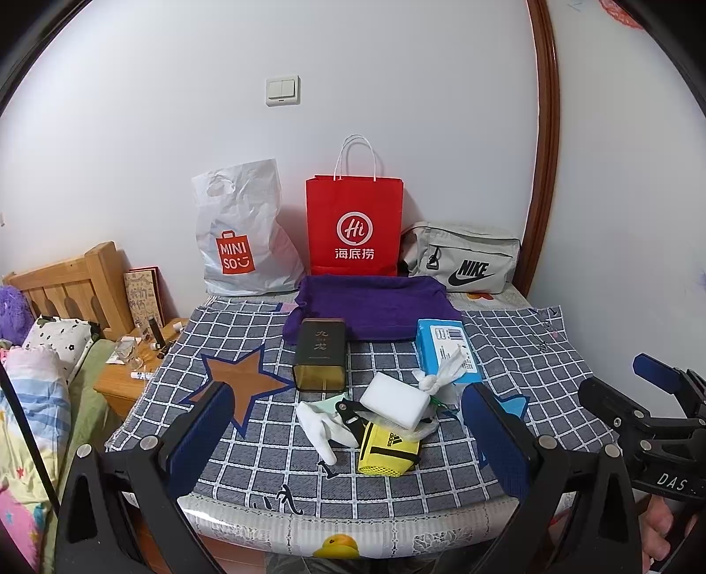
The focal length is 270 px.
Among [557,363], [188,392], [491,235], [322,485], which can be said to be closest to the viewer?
[322,485]

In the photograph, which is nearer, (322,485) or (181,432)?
(181,432)

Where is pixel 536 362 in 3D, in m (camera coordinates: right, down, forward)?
(0.393, 0.116, 0.461)

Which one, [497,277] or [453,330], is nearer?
[453,330]

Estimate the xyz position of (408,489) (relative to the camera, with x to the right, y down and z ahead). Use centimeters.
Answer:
(7.5, 23.0, 28.2)

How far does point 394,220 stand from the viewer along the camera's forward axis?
623 mm

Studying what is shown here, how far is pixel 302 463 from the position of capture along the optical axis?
31.0 centimetres

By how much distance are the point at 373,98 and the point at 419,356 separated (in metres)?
0.644

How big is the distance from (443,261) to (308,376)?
0.465 meters

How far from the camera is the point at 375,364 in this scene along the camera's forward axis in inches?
18.82

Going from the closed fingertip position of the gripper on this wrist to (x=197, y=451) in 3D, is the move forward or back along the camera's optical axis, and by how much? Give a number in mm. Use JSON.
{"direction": "back", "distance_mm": 60}

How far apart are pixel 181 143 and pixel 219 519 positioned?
86.8 cm

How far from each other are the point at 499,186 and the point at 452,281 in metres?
0.365

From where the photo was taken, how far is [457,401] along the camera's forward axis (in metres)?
0.396

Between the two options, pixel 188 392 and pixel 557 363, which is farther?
pixel 557 363

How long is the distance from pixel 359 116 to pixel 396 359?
0.603 metres

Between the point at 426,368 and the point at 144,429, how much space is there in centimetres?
46.4

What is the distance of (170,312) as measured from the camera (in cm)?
86.0

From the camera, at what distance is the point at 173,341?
74.4 cm

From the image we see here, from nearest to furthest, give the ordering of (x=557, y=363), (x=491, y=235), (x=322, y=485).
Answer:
1. (x=322, y=485)
2. (x=557, y=363)
3. (x=491, y=235)

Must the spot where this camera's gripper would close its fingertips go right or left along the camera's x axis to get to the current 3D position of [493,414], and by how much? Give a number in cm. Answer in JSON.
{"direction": "right", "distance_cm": 5.1}

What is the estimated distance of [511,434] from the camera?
0.069 metres

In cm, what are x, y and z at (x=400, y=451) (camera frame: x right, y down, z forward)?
(6.4, 18.0, 29.9)

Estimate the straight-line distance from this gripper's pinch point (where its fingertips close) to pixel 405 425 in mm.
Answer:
219

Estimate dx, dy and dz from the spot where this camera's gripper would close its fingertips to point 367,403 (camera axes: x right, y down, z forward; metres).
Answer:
(0.024, 0.092, 0.209)

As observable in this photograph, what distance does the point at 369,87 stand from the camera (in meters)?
0.538

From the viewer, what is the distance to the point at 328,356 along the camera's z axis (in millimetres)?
405
